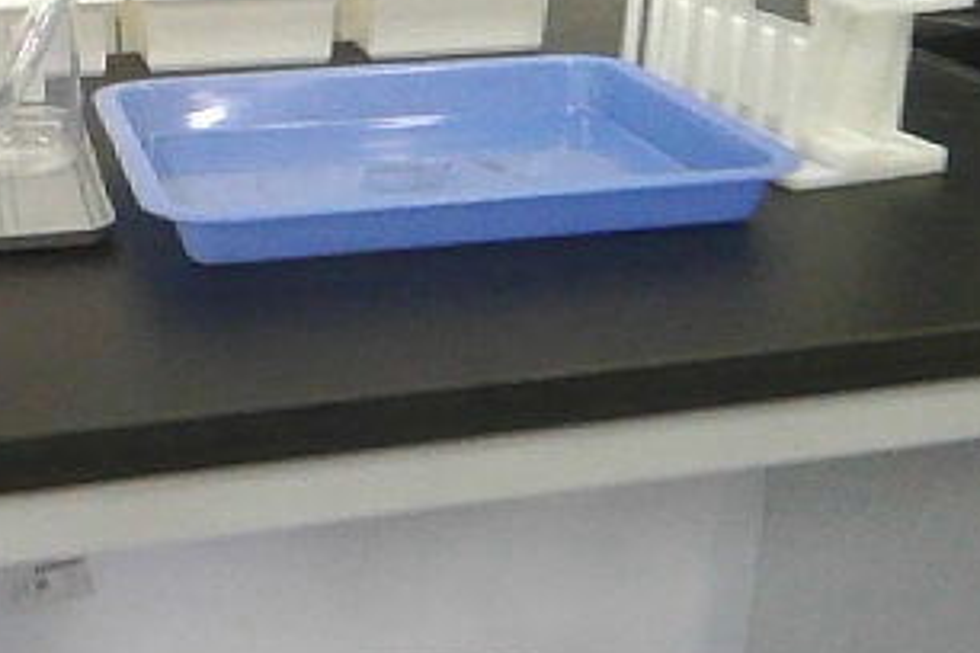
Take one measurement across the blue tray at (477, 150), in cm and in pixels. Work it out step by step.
Real size ≈ 33.0 cm
Edge pixels: (127, 174), (763, 132)
Size in pixels = sqrt((763 - 127)^2 + (174 - 132)^2) = 637 px
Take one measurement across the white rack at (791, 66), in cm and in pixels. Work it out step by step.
Real size ≈ 16.1 cm
Edge pixels: (645, 43), (904, 84)
Size in pixels = sqrt((904 - 645)^2 + (84 - 43)^2) = 262 px
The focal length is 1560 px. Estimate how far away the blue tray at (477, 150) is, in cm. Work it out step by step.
Depth = focal length * real size / size in pixels = 1560 * 33.0 / 637 = 80.8 cm
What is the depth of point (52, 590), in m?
1.033
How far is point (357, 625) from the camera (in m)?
1.107
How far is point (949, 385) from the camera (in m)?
0.673
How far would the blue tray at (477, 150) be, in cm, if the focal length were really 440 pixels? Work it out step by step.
Depth = focal length * real size / size in pixels = 440 * 33.0 / 637 = 22.8 cm
